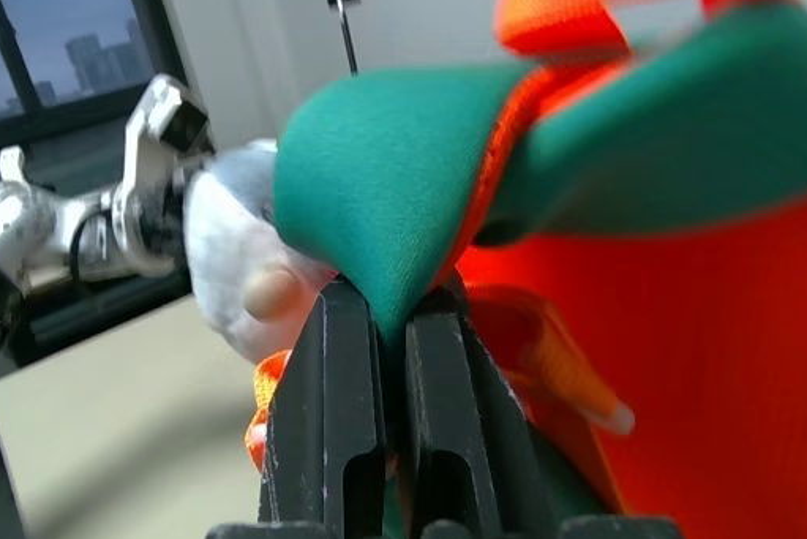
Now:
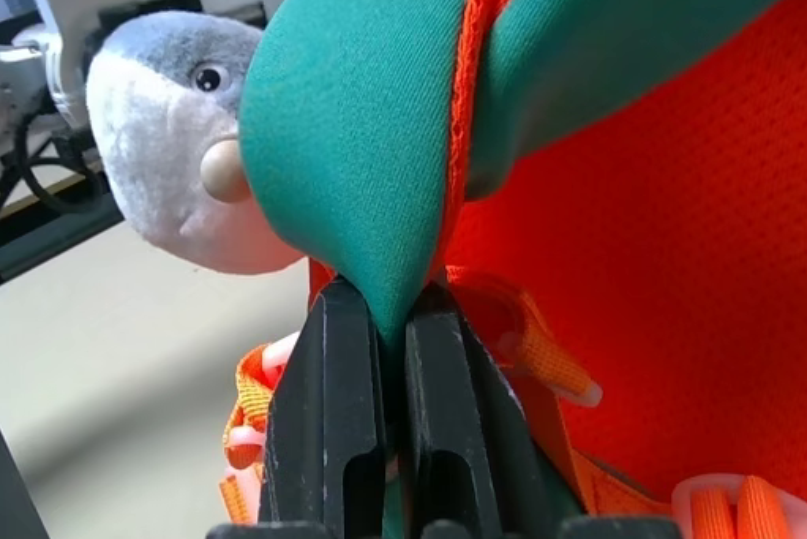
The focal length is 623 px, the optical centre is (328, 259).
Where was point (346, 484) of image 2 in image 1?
on the gripper
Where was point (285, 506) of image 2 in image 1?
on the gripper
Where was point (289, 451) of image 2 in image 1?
on the gripper
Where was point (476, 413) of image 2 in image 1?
on the gripper
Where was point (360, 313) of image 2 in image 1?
on the gripper
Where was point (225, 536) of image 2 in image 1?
on the gripper
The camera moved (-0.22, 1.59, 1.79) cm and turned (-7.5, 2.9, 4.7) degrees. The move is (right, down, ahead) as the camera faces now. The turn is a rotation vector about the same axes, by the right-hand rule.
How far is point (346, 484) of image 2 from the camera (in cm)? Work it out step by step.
Same point in image 1: it moves with the camera, so can't triangulate
Depth by eye ≈ 8.0 cm
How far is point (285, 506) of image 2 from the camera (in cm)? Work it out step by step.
Same point in image 1: it moves with the camera, so can't triangulate
Depth by eye ≈ 7.8 cm
